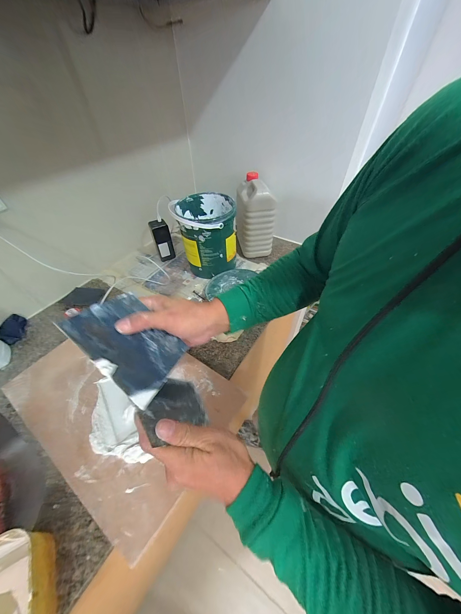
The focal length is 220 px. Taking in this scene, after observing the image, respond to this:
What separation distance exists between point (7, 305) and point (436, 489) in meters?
0.86

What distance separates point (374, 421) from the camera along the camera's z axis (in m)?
0.18

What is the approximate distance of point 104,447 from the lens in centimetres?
40.3

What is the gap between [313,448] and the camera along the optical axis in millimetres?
253

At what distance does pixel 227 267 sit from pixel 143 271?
0.29 meters

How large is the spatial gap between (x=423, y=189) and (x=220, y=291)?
0.51 metres

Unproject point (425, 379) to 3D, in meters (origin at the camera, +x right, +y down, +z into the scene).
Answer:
(0.136, 0.051, 0.153)

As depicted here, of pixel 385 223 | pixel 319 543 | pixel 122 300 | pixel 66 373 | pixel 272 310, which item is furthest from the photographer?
pixel 66 373

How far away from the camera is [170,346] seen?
306mm

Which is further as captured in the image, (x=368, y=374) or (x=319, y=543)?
(x=319, y=543)

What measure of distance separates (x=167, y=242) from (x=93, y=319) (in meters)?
0.50

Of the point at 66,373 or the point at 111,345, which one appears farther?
the point at 66,373

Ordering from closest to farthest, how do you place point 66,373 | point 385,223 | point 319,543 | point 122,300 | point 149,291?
point 385,223 < point 319,543 < point 122,300 < point 66,373 < point 149,291

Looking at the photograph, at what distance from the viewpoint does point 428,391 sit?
150 millimetres

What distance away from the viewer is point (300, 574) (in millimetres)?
210

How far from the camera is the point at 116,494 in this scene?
366mm

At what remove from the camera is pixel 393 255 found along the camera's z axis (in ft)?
0.60

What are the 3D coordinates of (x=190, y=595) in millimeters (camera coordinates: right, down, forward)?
(-157, 1123, 855)

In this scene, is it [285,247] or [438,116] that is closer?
[438,116]

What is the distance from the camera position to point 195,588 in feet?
2.84

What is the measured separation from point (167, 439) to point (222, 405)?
0.24m

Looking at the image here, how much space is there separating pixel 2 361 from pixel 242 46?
973 millimetres

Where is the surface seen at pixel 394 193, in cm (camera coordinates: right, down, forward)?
(14.0, -9.7, 18.7)
